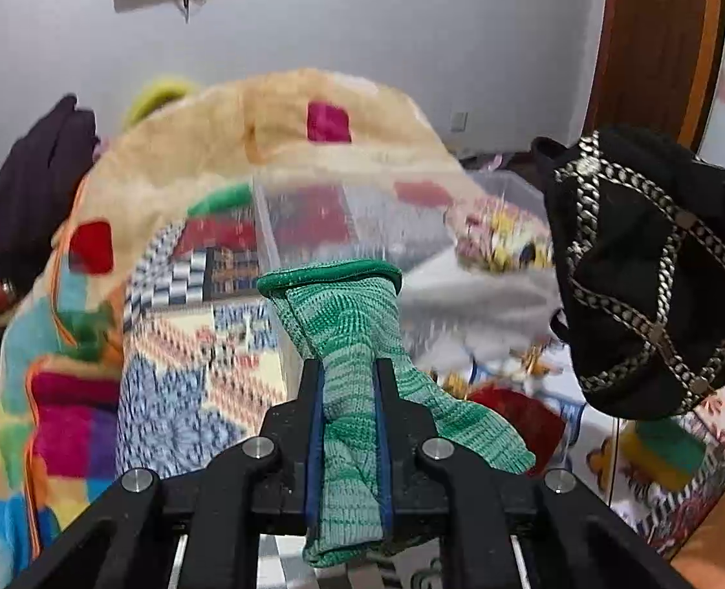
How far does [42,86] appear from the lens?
93.6 centimetres

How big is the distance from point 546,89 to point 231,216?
6.596ft

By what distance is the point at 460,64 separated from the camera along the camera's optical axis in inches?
59.90

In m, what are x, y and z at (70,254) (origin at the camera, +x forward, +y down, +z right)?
(0.477, -0.054, -0.437)

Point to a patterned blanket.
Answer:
[195,371]

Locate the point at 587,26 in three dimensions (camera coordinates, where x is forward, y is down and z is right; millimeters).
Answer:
(1555, -1449, 1264)

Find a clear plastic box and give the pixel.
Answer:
(350,216)

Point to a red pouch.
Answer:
[525, 416]

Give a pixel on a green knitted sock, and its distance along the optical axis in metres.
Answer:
[350, 345], 0.122 metres

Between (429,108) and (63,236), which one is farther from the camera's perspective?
(429,108)

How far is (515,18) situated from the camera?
1.430 meters

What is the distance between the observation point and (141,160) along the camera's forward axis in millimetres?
595

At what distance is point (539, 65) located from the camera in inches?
64.71

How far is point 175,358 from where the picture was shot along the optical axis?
249mm

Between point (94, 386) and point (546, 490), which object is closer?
point (546, 490)

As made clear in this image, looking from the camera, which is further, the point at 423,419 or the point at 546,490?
the point at 423,419

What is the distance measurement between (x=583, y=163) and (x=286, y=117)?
626 mm

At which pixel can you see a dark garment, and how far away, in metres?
(40, 171), 0.530 metres

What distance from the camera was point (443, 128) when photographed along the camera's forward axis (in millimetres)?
1726

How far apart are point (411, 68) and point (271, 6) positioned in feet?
2.095

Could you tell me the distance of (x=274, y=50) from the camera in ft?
4.055

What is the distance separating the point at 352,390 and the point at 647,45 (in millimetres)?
2230
